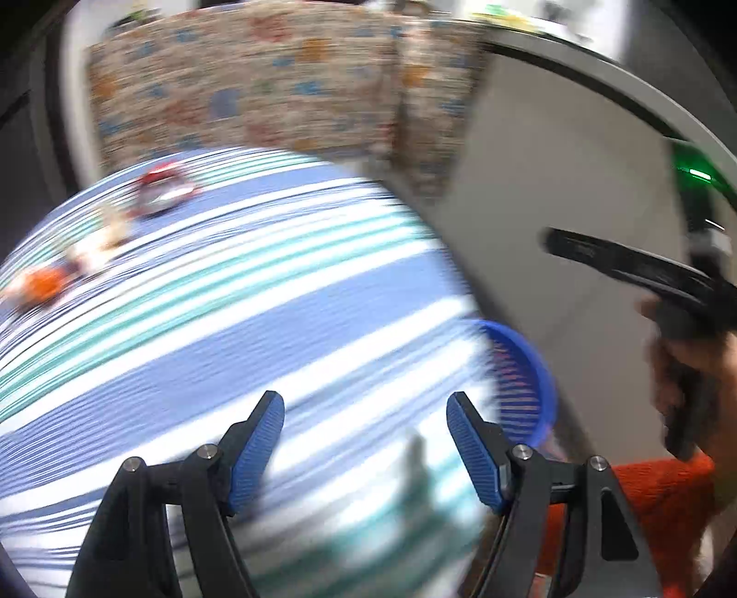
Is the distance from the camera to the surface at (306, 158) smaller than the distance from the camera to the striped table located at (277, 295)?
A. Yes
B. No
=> B
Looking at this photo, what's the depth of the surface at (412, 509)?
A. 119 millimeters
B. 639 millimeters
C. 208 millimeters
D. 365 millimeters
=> A
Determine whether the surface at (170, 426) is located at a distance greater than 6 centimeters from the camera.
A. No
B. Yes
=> B
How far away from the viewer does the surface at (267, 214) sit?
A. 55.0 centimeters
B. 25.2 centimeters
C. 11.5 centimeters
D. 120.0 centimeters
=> B
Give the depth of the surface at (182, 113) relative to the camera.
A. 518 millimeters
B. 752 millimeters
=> A
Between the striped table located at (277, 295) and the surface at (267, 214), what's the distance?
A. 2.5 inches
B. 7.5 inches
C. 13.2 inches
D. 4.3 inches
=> D
